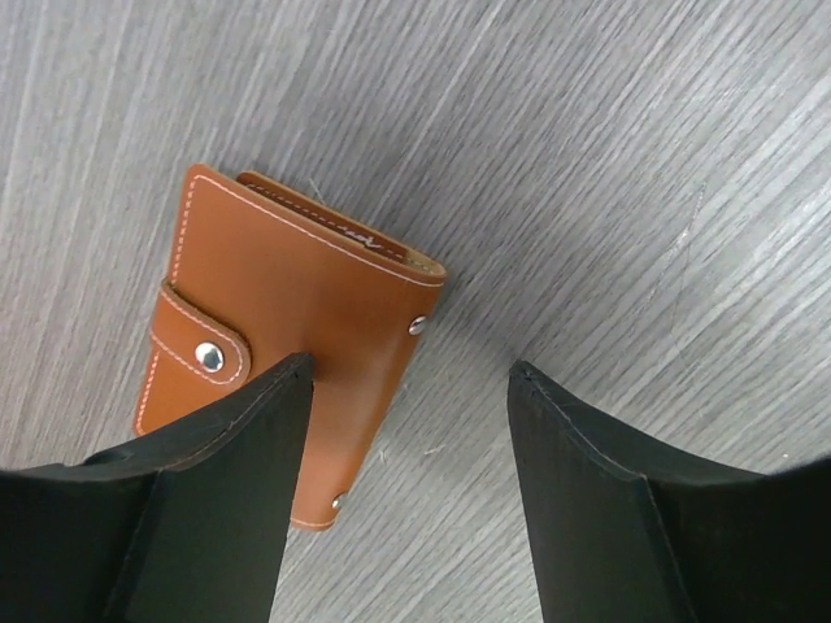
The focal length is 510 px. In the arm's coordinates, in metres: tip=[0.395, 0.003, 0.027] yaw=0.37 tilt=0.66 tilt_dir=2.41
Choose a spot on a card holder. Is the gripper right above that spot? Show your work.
Card holder: pixel (275, 275)
Where the gripper would land: (412, 367)
Offset right in the picture ≈ -0.038 m
Offset up in the picture ≈ 0.027 m
Picture right, in the arm's axes = (cos(yaw), sin(yaw)) = (cos(0.37), sin(0.37)) = (0.932, 0.362)
Picture up, in the arm's axes = (-sin(yaw), cos(yaw)) = (-0.362, 0.932)
Move = offset right × picture right + offset up × picture up = -0.038 × (0.932, 0.362) + 0.027 × (-0.362, 0.932) = (-0.045, 0.011) m
Target = tip + move = (0.395, 0.003) + (-0.045, 0.011) = (0.350, 0.014) m
Distance to move = √((-0.045)² + 0.011²) = 0.046 m
Lined up (within 0.02 m)? 0.046 ≥ 0.02, so no
